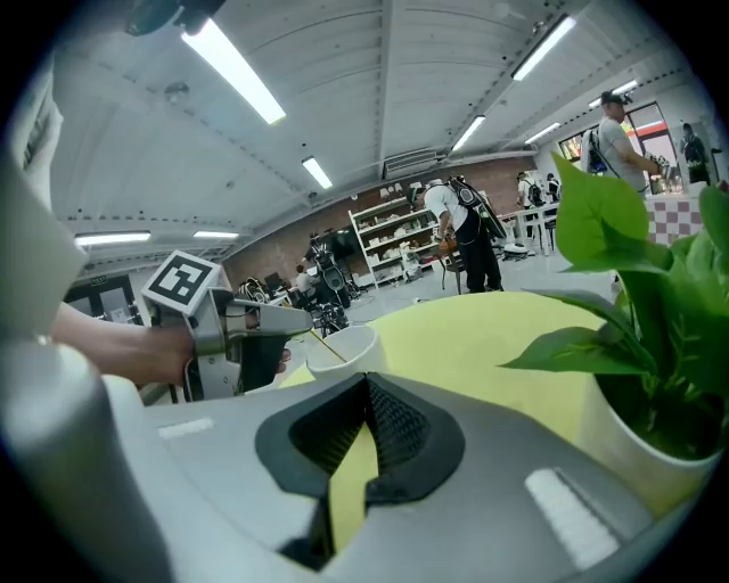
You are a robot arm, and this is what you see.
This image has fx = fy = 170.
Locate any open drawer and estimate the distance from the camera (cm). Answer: not in this picture
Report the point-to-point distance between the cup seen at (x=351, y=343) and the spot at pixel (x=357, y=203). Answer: 459 centimetres
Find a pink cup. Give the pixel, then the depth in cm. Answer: not in this picture
